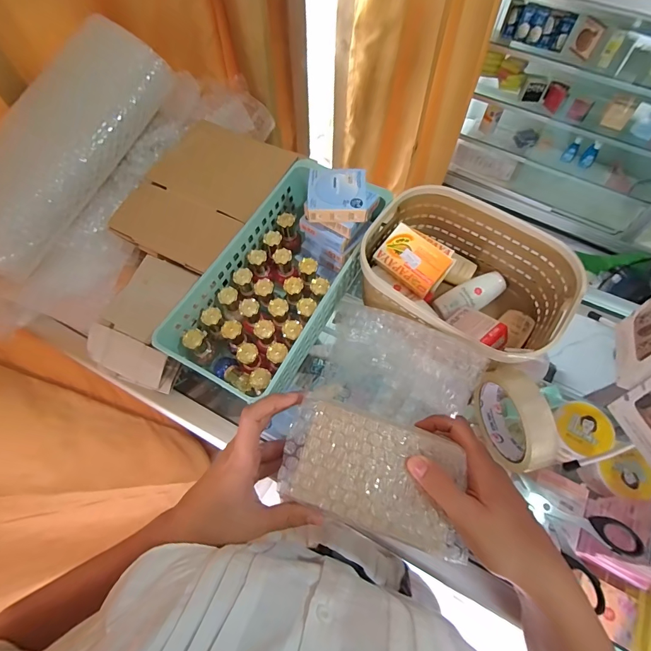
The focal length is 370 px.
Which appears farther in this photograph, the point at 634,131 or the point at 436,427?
the point at 634,131

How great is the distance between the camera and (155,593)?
0.757 feet

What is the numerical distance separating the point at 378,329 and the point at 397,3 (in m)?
0.808

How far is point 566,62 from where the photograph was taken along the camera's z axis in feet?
4.304

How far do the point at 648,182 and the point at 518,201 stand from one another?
0.531m

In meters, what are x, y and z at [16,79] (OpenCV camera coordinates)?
(-0.386, -0.308, 0.458)

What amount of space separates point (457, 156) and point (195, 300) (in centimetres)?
174.1

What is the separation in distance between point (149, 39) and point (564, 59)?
145.6cm

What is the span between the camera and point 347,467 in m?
0.305

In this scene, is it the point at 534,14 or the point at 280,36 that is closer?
the point at 280,36

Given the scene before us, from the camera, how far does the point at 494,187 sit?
175.6 centimetres

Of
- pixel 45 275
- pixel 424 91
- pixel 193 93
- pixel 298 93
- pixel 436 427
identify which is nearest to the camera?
pixel 436 427

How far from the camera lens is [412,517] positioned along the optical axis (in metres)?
0.293

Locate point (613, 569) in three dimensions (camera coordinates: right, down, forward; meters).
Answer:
(0.381, 0.323, 0.484)

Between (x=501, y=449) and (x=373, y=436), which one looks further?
(x=501, y=449)

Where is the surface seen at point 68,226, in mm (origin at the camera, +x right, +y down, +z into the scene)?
(-324, -124, 461)

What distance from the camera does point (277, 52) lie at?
65.3 centimetres

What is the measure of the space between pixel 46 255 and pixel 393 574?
1.908ft

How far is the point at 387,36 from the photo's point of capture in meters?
0.839

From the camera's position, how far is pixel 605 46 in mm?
1224

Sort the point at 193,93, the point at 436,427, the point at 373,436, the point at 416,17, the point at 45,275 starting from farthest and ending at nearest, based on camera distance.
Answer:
the point at 416,17 > the point at 193,93 > the point at 45,275 > the point at 436,427 > the point at 373,436

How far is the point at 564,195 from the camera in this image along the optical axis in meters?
1.708

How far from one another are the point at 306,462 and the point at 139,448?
2.480 feet
